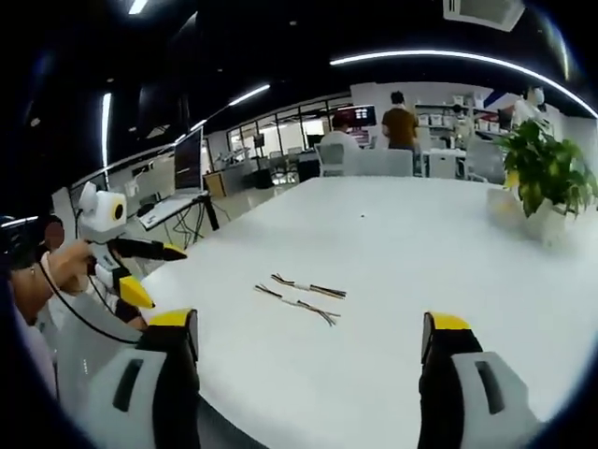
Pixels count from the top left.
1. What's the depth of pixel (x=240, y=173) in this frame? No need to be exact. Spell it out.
Five hundred twenty-two centimetres
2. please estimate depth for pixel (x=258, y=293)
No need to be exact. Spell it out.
Thirty-five centimetres
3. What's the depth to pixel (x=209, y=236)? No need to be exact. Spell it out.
Sixty-six centimetres
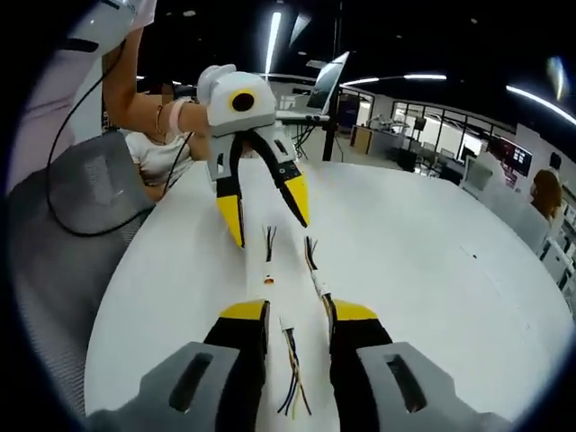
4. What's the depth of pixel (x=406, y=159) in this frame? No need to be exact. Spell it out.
Four hundred twelve centimetres
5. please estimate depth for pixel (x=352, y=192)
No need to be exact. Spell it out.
Forty-one centimetres
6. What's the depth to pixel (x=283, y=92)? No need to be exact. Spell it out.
Five hundred thirty-seven centimetres
